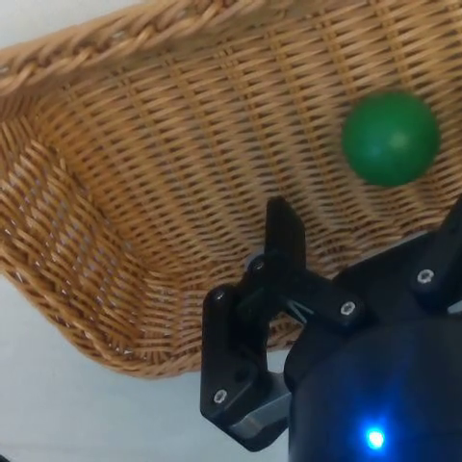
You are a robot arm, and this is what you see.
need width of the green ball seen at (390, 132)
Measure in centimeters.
4.5 centimeters.
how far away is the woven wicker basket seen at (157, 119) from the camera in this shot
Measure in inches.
11.3 inches.
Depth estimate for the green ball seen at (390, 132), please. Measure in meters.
0.263 meters.
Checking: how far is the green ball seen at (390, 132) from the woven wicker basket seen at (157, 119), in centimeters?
11.4 centimeters.
